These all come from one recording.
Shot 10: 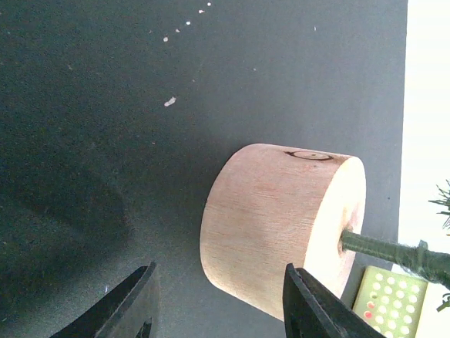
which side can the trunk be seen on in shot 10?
right
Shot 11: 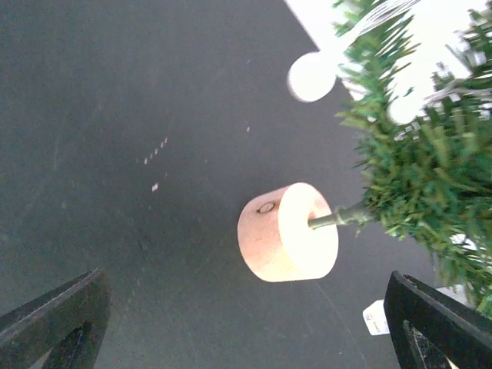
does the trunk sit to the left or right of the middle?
right
